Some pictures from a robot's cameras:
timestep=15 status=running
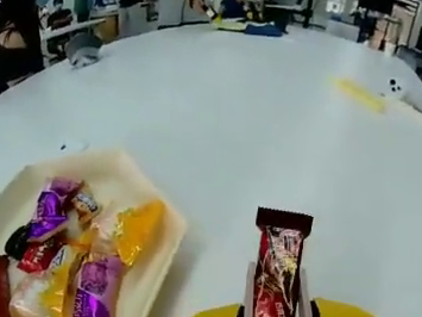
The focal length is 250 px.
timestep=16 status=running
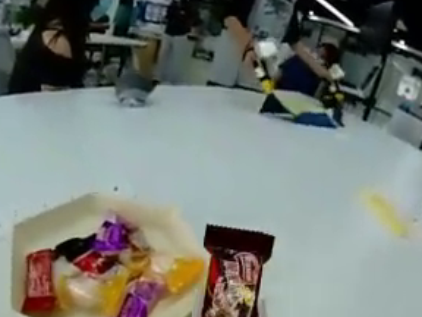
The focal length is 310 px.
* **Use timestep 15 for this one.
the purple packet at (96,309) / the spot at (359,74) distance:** 0.764 m
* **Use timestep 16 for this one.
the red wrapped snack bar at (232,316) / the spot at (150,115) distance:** 0.723 m
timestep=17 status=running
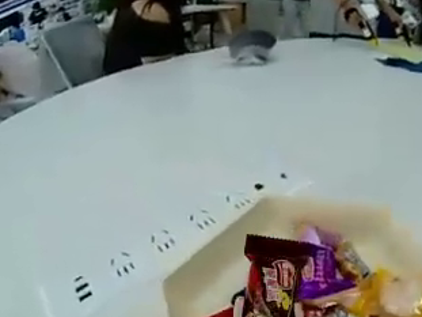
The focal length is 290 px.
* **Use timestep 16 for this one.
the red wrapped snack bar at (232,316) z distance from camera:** 0.123 m
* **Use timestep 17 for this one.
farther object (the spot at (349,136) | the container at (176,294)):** the spot at (349,136)
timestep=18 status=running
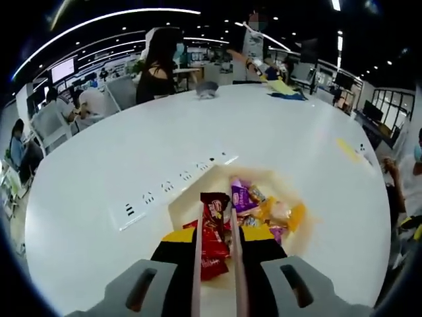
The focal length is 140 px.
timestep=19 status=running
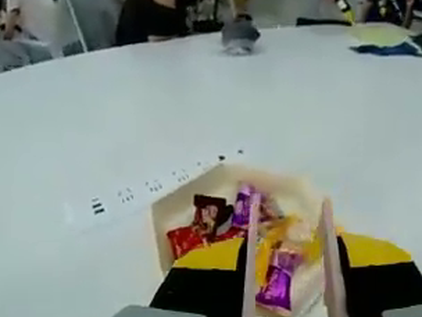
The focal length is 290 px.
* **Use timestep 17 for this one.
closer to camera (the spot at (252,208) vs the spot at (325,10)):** the spot at (252,208)
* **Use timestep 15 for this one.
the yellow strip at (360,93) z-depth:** 0.461 m
